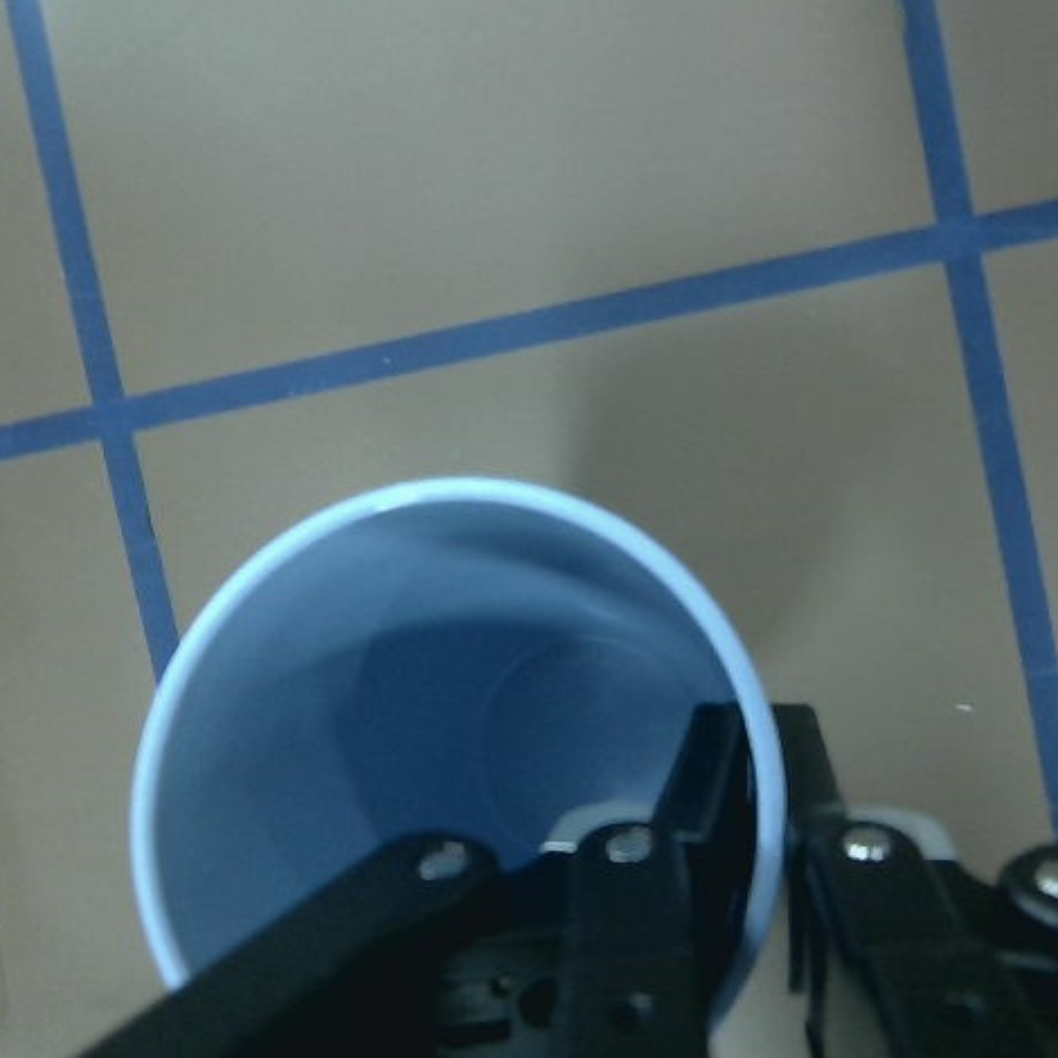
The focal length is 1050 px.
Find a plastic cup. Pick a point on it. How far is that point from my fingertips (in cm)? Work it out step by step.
Where the fingertips would meet: at (747, 769), depth ≈ 15.9 cm
Plastic cup: at (476, 658), depth ≈ 21.7 cm
Forward = object depth - fingertip depth = 21.7 - 15.9 = 5.8 cm
Right of the fingertips ≈ -5.2 cm
Down from the fingertips ≈ -0.9 cm
Distance = √(forward² + right² + down²) = √(5.8² + (-5.2)² + (-0.9)²) = 7.8 cm
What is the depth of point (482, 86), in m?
0.28
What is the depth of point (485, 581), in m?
0.19
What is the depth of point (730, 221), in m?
0.28
